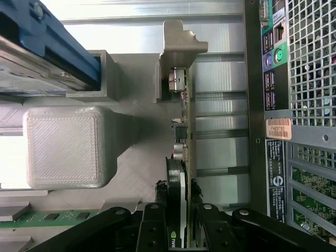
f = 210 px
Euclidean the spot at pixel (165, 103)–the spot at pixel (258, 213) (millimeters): 138
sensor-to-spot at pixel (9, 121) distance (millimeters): 202
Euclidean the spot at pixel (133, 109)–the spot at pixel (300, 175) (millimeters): 180
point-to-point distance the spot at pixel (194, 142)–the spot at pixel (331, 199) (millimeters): 149
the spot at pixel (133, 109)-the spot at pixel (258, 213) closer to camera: spot at pixel (258, 213)
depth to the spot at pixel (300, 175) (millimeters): 204
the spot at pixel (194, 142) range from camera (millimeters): 217
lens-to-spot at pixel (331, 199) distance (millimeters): 206
